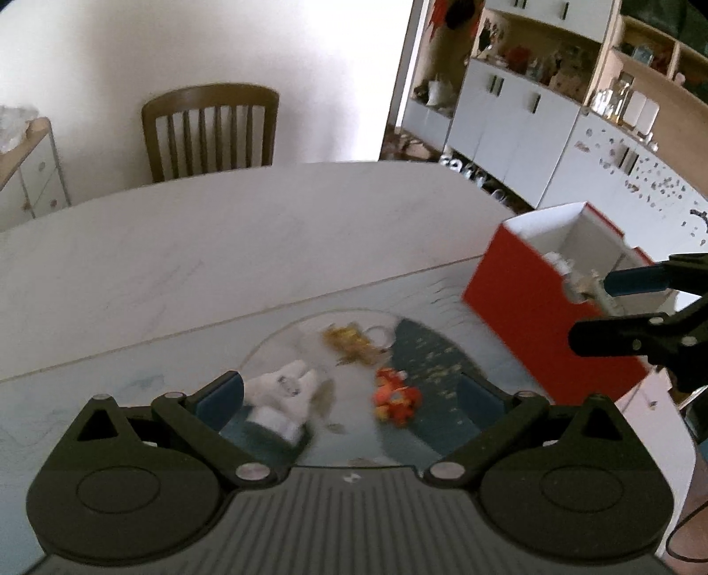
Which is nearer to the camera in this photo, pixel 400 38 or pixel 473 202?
pixel 473 202

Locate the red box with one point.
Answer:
(531, 301)

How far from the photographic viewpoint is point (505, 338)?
0.327m

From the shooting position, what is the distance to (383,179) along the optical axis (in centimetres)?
53.6

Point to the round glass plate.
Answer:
(283, 336)

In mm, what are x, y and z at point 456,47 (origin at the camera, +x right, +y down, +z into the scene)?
(920, -2179, 2200)

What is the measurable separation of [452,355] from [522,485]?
0.270 m

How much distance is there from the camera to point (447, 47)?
227.6cm

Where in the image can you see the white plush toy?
[283, 394]

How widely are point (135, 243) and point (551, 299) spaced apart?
18.25 inches

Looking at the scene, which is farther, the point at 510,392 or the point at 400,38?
the point at 400,38

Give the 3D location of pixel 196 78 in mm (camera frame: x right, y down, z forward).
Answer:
(-494, -692, 800)

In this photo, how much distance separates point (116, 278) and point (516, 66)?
9.215 feet

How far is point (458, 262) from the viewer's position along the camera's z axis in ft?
1.366

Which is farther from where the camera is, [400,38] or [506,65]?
[506,65]

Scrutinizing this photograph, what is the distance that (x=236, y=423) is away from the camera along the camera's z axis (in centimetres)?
23.1

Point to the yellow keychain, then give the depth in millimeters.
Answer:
[350,343], 285 millimeters

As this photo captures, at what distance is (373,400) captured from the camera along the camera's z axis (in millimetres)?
264

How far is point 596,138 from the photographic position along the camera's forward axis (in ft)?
4.434

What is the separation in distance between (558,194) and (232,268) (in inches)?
81.59

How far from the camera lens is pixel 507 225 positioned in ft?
0.949

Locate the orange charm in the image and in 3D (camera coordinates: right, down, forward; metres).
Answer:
[394, 398], at (0.034, 0.082, 0.253)
